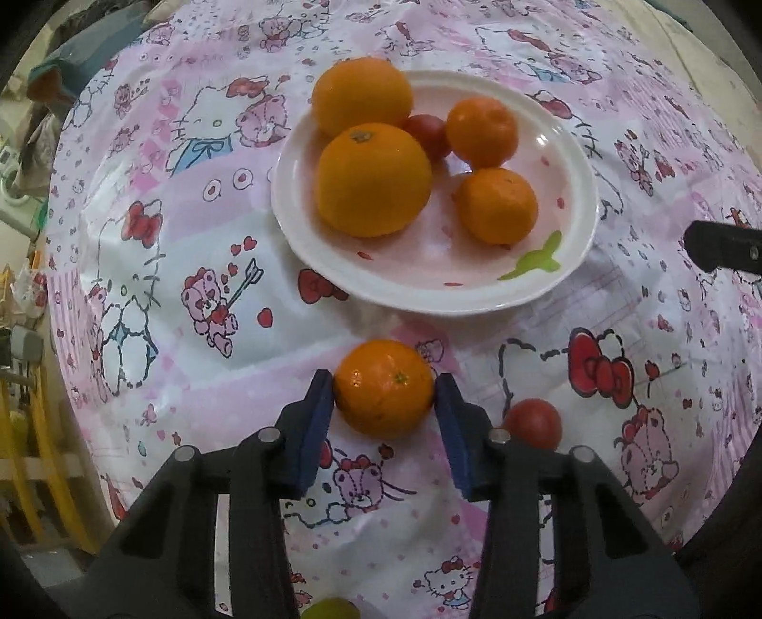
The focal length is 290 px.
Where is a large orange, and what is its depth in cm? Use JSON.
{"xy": [382, 383], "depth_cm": 10.8}
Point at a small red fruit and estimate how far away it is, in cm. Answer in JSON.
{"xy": [424, 127], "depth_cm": 15.5}
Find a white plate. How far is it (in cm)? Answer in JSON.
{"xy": [429, 267], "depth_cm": 15.0}
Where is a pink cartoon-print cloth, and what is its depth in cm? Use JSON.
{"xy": [191, 323], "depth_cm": 13.8}
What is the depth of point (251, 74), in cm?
20.1
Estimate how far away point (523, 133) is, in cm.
16.8
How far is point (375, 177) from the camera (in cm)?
12.2
